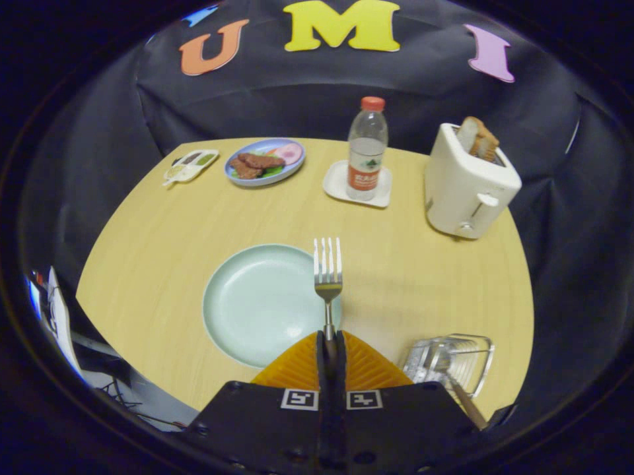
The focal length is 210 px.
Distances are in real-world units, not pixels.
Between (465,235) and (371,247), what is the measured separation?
0.597ft

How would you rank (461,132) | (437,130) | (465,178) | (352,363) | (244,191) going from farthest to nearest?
1. (437,130)
2. (244,191)
3. (461,132)
4. (465,178)
5. (352,363)

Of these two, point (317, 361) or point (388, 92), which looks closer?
point (317, 361)

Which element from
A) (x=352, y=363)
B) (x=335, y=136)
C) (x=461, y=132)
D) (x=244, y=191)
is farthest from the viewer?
(x=335, y=136)

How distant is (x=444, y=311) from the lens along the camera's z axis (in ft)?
0.851

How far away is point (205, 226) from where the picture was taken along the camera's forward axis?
1.293ft

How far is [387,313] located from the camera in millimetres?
269

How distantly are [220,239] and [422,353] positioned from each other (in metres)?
0.389

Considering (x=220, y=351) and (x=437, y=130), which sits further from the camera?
(x=437, y=130)

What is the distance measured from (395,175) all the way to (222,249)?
420 mm

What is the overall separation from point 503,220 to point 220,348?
2.092 ft

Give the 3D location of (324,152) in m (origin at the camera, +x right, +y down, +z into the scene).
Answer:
(0.017, -0.268, 0.543)

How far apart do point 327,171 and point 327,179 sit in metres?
0.049

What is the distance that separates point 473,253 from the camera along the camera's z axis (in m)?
0.319

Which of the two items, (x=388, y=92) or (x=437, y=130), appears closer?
(x=388, y=92)

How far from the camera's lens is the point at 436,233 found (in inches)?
13.90

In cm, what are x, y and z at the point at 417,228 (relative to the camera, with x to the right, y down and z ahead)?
(18.6, -2.0, 36.4)

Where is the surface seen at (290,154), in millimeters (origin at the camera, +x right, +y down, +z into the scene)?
(-71, -244, 507)

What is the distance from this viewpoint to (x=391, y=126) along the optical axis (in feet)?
1.841

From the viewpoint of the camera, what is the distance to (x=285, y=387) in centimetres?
6.8

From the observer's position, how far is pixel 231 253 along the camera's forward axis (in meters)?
0.349

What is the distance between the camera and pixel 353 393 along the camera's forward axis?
5.9 centimetres

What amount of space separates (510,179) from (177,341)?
592 millimetres
